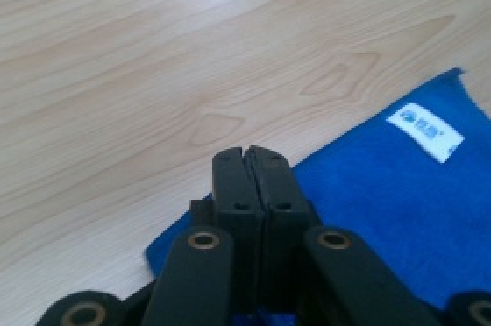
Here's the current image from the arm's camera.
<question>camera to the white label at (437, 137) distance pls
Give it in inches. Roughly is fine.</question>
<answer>I'd estimate 8 in.</answer>
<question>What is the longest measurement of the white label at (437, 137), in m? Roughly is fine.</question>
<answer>I'd put the white label at (437, 137) at 0.03 m.</answer>
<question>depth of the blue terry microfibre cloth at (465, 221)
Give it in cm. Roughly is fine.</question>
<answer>Roughly 18 cm from the viewpoint.</answer>
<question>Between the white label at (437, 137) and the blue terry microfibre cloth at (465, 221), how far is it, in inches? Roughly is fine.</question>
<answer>About 2 in apart.</answer>
